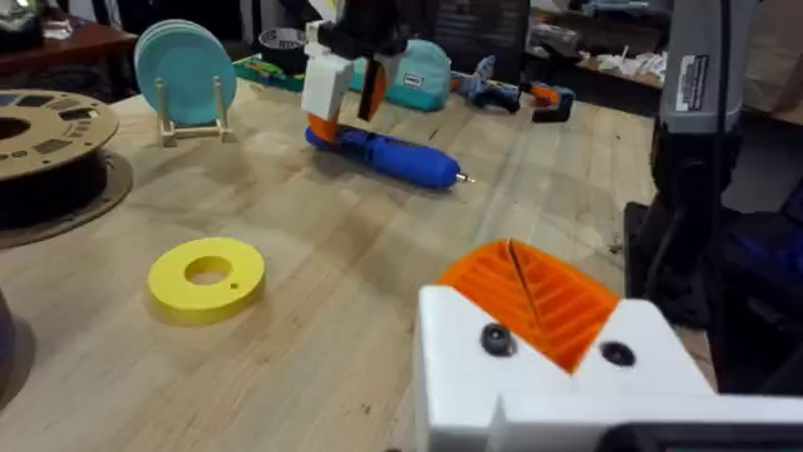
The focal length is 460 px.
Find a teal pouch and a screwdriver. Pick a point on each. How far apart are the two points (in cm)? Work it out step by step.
Teal pouch: pixel (419, 87), depth ≈ 75.4 cm
Screwdriver: pixel (414, 162), depth ≈ 53.9 cm
Difference across the image ≈ 15.7 cm
Depth difference = 75.4 - 53.9 = 21.5 cm
Total distance = sqrt(difference across the image^2 + depth difference^2) = sqrt(15.7^2 + 21.5^2) = 26.6 cm
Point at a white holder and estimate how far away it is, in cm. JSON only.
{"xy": [173, 131], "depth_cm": 57.3}
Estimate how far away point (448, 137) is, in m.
0.694
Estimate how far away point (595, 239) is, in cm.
51.4
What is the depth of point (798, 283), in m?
1.044
